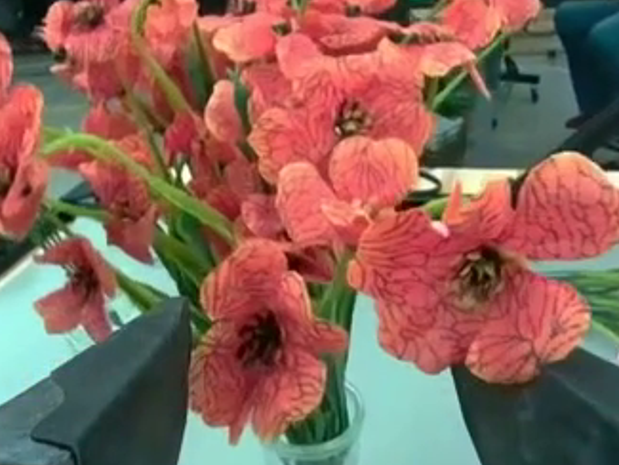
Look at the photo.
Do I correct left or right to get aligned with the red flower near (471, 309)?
right
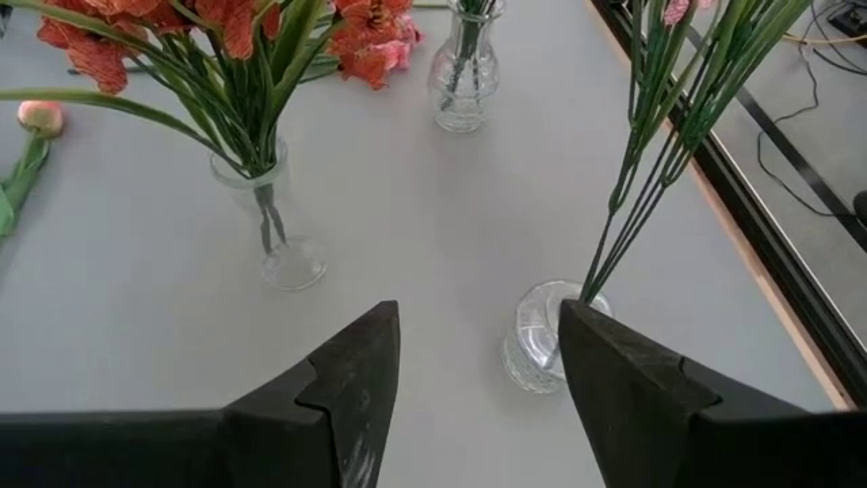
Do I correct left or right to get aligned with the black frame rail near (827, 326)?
right
